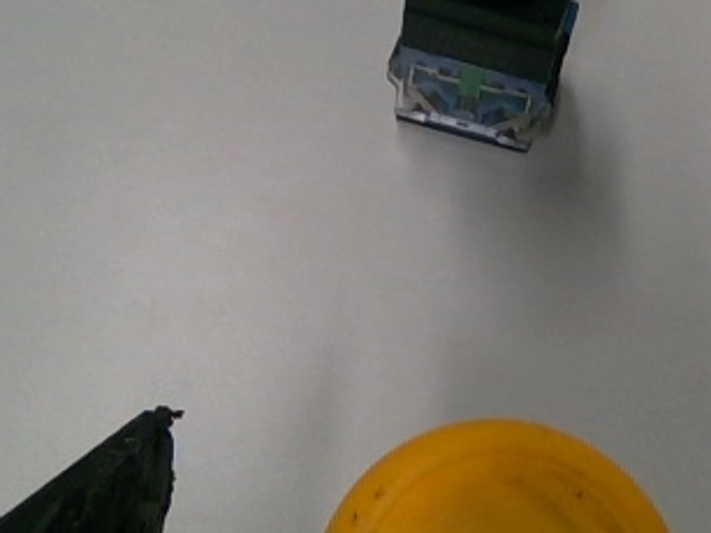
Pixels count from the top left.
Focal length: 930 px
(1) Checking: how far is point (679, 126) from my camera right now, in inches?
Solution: 8.2 inches.
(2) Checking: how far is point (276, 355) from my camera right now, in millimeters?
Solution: 177 millimeters.
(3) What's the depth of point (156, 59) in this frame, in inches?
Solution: 8.4 inches.
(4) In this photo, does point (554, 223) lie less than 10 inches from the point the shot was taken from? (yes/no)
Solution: Yes.
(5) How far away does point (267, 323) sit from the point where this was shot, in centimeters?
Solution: 18.1 centimeters.
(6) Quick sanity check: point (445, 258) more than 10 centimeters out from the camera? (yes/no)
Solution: Yes.
